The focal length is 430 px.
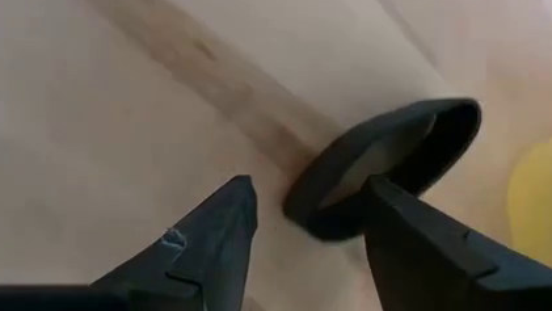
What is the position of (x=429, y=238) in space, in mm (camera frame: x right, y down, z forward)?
(26, 14, 73)

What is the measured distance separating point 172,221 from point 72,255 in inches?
1.05

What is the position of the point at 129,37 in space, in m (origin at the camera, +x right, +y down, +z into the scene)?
(-0.038, -0.030, 0.108)

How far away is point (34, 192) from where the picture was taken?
10.8 centimetres

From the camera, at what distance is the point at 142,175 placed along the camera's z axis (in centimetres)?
11.5

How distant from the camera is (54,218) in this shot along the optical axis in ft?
0.363

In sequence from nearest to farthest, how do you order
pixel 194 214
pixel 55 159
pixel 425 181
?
pixel 194 214 → pixel 55 159 → pixel 425 181

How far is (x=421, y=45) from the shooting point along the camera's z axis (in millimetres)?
131

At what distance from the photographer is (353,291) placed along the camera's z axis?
5.50 inches

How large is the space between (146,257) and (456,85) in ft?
0.371

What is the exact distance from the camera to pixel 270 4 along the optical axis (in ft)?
0.381

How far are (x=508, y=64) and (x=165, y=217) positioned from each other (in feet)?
0.396

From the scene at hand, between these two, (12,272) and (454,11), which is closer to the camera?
(12,272)

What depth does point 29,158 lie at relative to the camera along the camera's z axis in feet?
0.349

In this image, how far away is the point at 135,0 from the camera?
107 millimetres

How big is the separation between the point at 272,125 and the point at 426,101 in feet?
0.161

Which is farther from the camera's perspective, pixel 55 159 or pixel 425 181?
pixel 425 181
